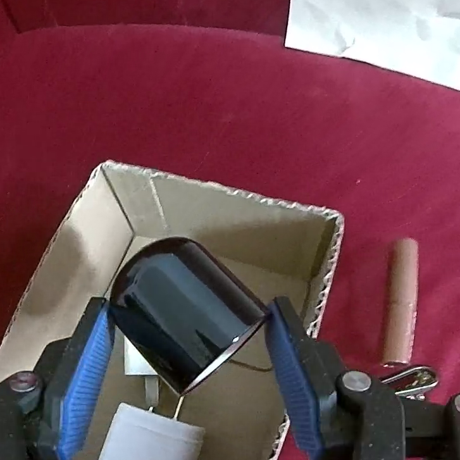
If the black cylinder were pushed to the metal clip, would it move closer to the viewer or farther from the viewer?
Answer:
farther
Which horizontal direction in the frame leads the black cylinder to the brown tube?
Answer:
right
If the black cylinder were picked up and set down at the metal clip, which way would it have moved across the image: left or right?
Answer:
right
For grasp planning: is the width of the black cylinder more than 20 millimetres?
Answer:
Yes.
To reach where the black cylinder sits, must the brown tube move closer to the camera or farther from the camera?
Answer:
closer
In this photo, which way must the brown tube travel vertically to reach the metal clip: up or down?
Answer:
down
